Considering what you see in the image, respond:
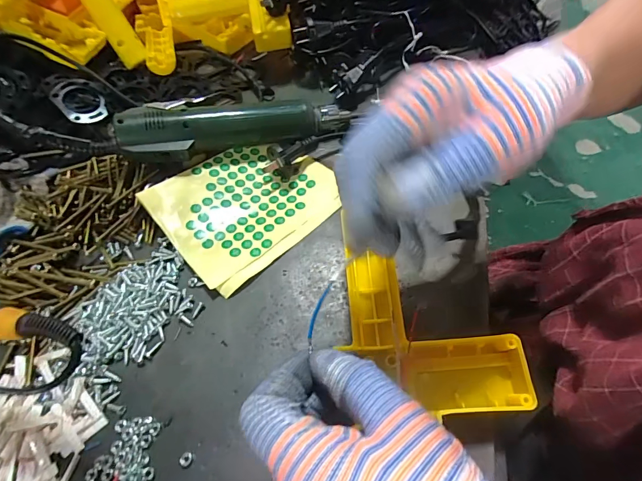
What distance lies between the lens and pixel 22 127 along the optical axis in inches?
11.83

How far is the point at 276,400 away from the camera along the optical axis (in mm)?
160

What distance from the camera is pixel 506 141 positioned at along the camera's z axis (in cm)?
16.1

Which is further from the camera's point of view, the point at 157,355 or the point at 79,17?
the point at 79,17

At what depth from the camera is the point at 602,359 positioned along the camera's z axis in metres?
0.186

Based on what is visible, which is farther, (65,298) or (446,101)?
(65,298)

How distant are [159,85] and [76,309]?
0.943 feet

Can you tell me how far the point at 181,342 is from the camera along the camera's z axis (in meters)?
0.271

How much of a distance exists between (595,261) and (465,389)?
110mm

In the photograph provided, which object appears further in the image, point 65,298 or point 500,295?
point 500,295

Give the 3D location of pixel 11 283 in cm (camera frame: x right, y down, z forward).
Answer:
(-25.3, 3.6, 30.0)

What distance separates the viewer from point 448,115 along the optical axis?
0.160 m

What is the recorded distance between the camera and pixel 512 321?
313mm

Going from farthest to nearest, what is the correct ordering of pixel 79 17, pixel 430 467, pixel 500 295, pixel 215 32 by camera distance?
pixel 215 32 > pixel 79 17 > pixel 500 295 > pixel 430 467

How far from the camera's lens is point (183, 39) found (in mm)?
511

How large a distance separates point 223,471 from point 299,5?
493mm

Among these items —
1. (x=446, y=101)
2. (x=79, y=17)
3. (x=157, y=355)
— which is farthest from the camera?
(x=79, y=17)

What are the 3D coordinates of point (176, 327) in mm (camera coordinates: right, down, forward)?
(-109, 65, 278)

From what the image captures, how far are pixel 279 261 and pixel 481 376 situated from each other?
0.552ft

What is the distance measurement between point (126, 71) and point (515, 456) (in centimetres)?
55.4

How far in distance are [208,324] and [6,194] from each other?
25.0 cm

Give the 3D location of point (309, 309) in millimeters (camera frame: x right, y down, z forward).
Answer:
(-9, 53, 281)

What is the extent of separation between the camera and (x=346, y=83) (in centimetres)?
39.6
